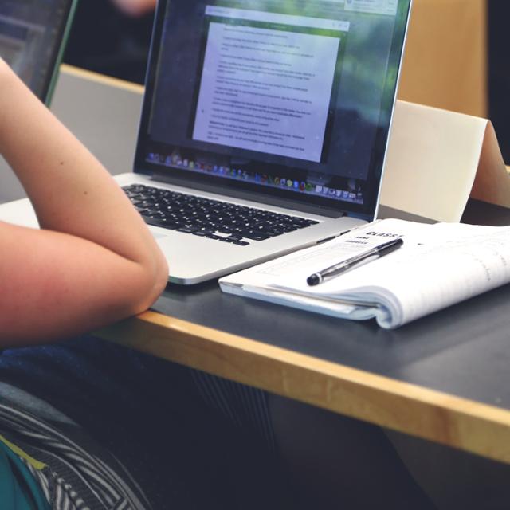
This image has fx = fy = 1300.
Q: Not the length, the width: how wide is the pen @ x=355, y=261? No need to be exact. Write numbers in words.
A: One centimetre.
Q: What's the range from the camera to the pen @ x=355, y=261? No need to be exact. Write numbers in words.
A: One hundred thirty-seven centimetres.
